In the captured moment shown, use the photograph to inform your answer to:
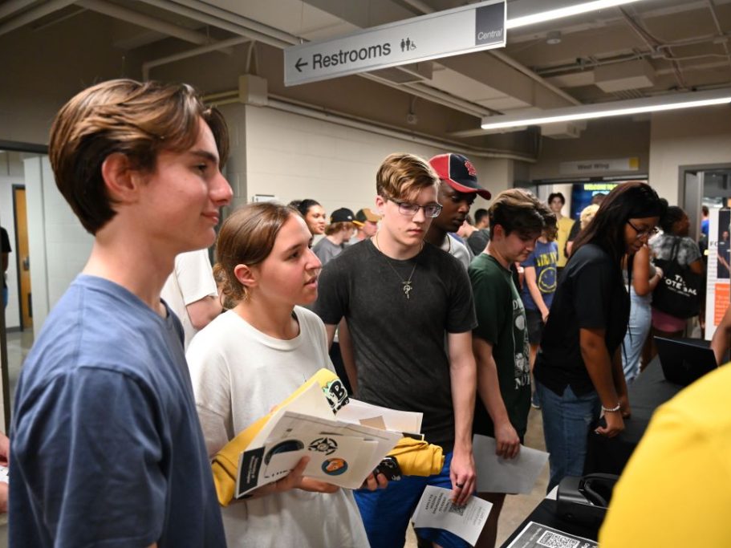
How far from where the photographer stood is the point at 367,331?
1.77 meters

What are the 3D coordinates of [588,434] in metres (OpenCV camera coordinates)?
(0.86, 0.62, 2.03)

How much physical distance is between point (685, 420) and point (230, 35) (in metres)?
5.90

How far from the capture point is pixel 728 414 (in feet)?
1.12

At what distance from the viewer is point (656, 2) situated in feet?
16.1

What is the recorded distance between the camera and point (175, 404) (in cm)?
75

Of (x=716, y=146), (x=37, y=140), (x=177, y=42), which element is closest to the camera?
(x=37, y=140)

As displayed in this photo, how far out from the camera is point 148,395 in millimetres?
696

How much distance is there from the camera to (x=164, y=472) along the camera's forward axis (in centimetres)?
74

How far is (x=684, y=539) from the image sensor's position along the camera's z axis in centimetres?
35

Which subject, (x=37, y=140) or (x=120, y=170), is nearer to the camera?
(x=120, y=170)

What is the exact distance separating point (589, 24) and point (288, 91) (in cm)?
330

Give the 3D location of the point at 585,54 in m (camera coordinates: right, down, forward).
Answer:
(2.65, -2.65, 6.37)

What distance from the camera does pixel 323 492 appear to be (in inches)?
45.5

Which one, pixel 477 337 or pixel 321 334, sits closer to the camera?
pixel 321 334

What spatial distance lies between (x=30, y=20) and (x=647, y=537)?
16.0 ft

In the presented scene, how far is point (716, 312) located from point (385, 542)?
4.08 meters

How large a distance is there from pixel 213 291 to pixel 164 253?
151 centimetres

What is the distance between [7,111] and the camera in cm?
457

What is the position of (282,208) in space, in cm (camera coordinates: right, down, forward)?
(-22, -17, 142)

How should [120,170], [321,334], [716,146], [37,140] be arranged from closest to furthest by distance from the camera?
[120,170] → [321,334] → [37,140] → [716,146]

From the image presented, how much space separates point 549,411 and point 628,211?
88 centimetres

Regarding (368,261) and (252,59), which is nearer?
(368,261)
